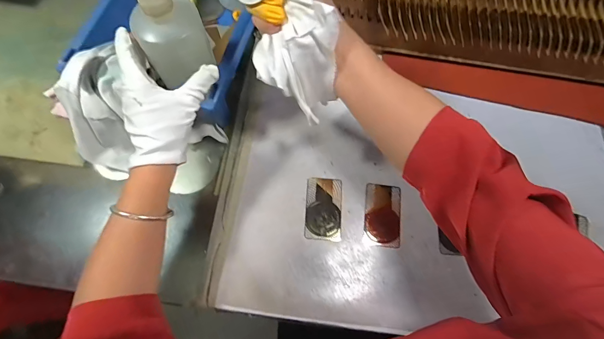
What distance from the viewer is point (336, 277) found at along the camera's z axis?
16.13 inches

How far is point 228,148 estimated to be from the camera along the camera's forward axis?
47.2cm

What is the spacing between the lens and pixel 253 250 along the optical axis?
0.415 metres

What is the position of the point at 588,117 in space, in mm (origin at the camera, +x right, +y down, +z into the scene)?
(472, -86, 529)

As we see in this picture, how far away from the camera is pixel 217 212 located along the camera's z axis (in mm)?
436

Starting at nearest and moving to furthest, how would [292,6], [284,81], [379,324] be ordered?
[292,6] → [284,81] → [379,324]

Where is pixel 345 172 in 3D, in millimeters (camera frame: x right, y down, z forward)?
(63, 4, 464)

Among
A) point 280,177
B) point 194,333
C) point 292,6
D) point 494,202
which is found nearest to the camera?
point 494,202

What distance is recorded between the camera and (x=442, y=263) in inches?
16.45

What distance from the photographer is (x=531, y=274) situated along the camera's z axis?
22.5 centimetres

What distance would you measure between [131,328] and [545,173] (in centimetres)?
59.3

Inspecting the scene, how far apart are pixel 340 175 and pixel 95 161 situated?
34.2 cm

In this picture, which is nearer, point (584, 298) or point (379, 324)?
point (584, 298)

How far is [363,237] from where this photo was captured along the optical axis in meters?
0.431

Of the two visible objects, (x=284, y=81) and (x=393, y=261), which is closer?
(x=284, y=81)

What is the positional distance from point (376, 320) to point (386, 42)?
0.405 meters

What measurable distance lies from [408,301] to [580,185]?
32.2 cm

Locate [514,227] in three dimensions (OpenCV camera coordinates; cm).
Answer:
(16.2, 4.5, 24.6)

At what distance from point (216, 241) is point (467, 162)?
308 mm

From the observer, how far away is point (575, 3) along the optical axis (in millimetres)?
476

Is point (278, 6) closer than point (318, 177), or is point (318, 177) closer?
point (278, 6)

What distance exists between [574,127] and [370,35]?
34.9 centimetres

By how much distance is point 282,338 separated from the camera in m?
0.570
